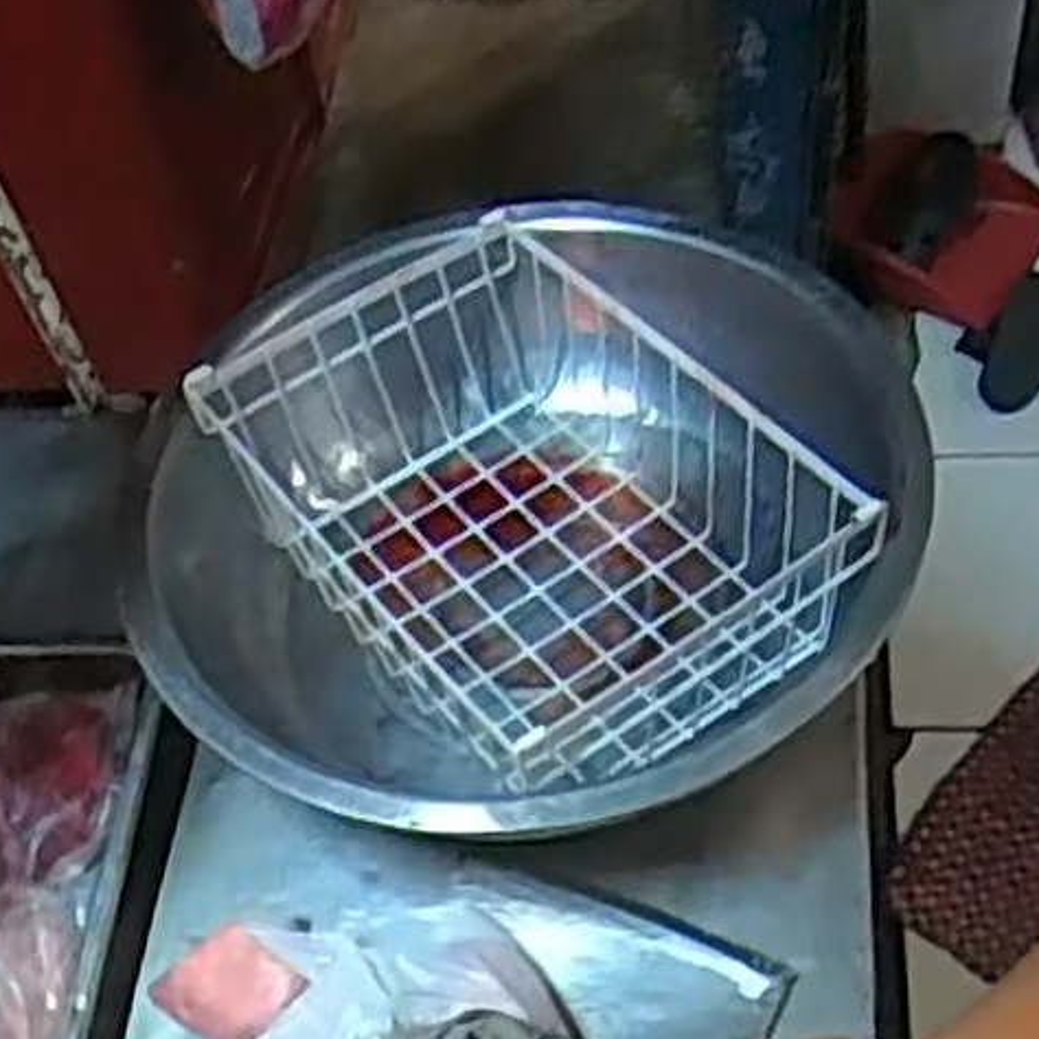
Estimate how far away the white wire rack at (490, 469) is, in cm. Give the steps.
Endpoints: (378, 251), (739, 709)
True size ≈ 35.1 cm
Size in pixels = sqrt((739 - 378)^2 + (709 - 251)^2) = 583 px
Focal length ≈ 1500 px
Distance from the camera = focal length * true size / size in pixels = 1500 * 35.1 / 583 = 90.3 cm
